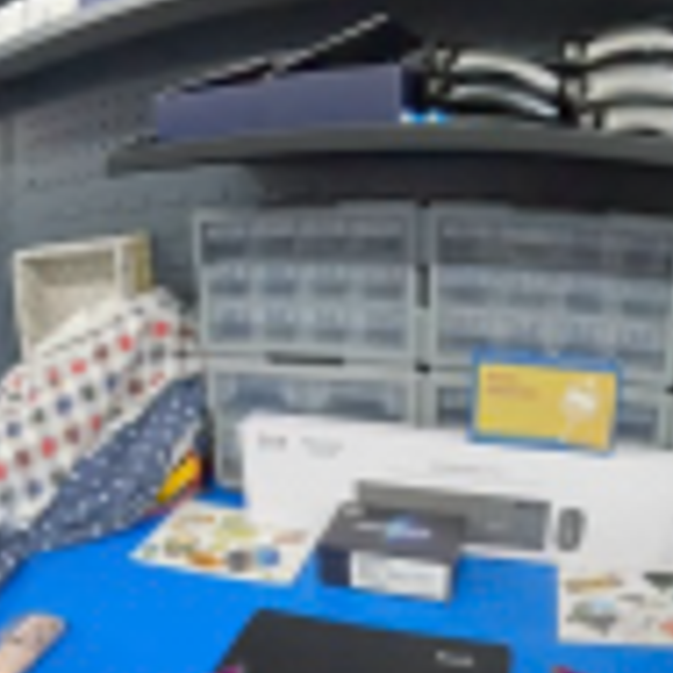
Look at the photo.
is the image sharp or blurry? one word blurry
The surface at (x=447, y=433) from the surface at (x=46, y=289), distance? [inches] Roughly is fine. It's about 31 inches.
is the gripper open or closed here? can't tell, jaws not clearly in view
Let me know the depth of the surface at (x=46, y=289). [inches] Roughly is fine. Roughly 42 inches.
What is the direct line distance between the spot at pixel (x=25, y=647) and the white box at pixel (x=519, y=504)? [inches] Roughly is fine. Looks like 22 inches.
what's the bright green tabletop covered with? tabletop is blue, not green
